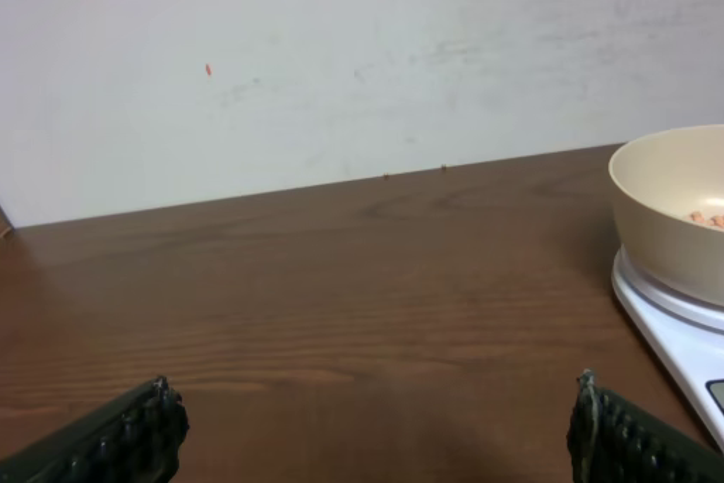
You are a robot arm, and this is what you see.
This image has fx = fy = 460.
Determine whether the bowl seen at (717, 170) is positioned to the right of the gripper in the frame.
yes

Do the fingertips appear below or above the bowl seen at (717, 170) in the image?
below

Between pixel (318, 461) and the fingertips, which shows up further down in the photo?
pixel (318, 461)

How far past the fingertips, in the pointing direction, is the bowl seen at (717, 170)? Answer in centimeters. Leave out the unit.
26.6

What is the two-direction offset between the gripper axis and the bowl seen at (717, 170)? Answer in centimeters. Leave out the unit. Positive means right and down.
[25.6, 2.5]

